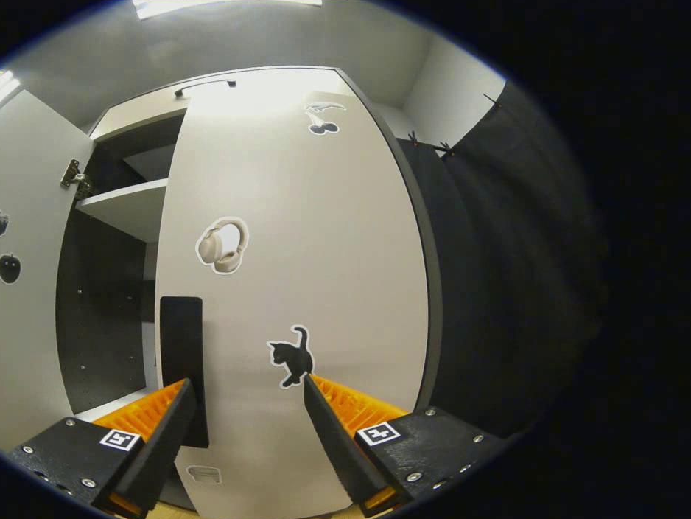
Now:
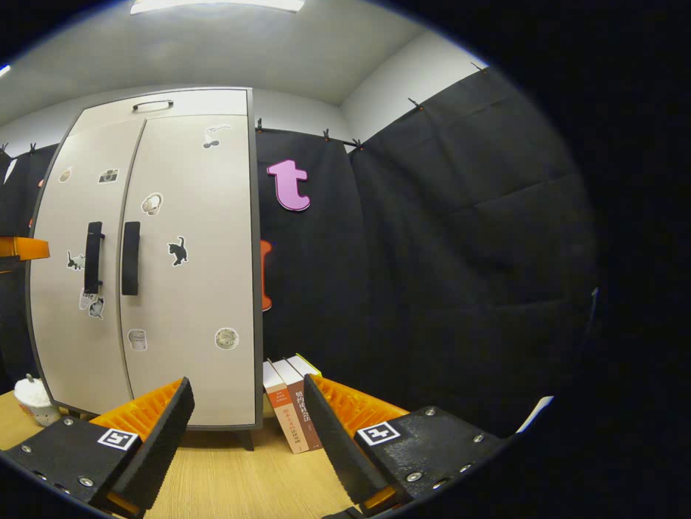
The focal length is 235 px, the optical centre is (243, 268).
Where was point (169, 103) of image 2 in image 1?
[228, 83]
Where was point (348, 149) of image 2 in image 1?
[439, 154]
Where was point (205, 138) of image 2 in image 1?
[312, 120]
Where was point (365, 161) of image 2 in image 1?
[462, 169]
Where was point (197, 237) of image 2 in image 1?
[335, 323]
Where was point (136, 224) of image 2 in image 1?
[196, 303]
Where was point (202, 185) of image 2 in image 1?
[331, 204]
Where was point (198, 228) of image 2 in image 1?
[337, 301]
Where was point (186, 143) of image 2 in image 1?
[278, 128]
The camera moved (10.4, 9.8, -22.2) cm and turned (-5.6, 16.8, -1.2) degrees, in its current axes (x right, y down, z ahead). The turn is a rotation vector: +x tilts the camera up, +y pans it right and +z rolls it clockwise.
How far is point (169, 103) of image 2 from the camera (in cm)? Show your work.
Same point in image 1: (228, 83)
Lens distortion: too large to triangulate
Estimated depth ≈ 46.2 cm
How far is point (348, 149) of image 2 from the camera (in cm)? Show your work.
Same point in image 1: (439, 154)
Lens distortion: too large to triangulate
Estimated depth ≈ 107.7 cm
